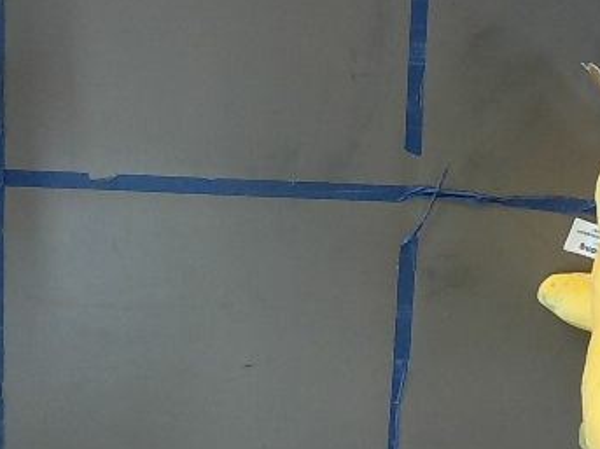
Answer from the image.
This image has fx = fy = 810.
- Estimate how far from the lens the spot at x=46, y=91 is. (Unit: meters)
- 0.470m
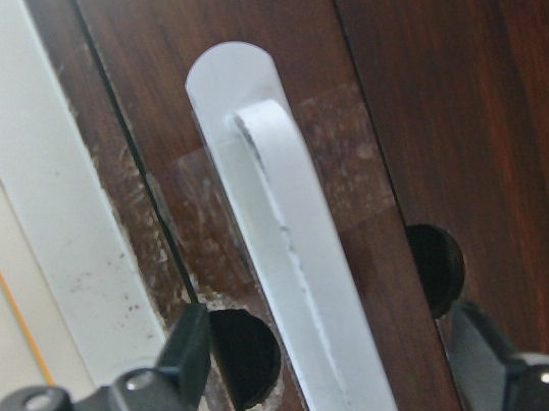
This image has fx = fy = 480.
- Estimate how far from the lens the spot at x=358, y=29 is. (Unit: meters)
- 0.164m
